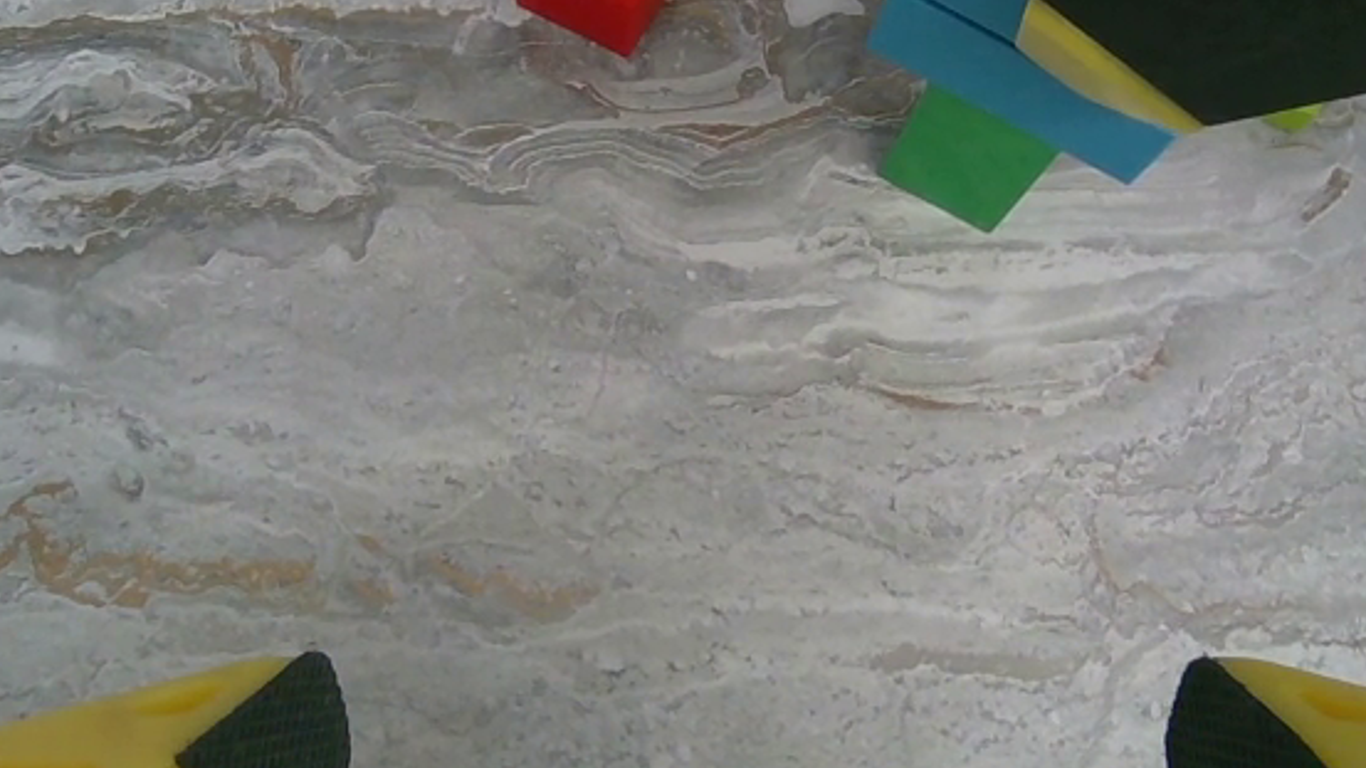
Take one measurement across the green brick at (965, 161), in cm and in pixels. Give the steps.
True span ≈ 3.0 cm
Opposite edges: (905, 130), (1024, 192)
Apparent span = sqrt((1024 - 905)^2 + (192 - 130)^2) = 134 px
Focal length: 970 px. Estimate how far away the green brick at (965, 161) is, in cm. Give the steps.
Depth = focal length * true span / apparent span = 970 * 3.0 / 134 = 21.7 cm
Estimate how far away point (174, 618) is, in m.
0.179
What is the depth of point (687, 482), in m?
0.205
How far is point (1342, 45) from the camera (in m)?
0.125
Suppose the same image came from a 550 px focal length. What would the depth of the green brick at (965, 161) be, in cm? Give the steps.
Depth = focal length * true span / apparent span = 550 * 3.0 / 134 = 12.3 cm
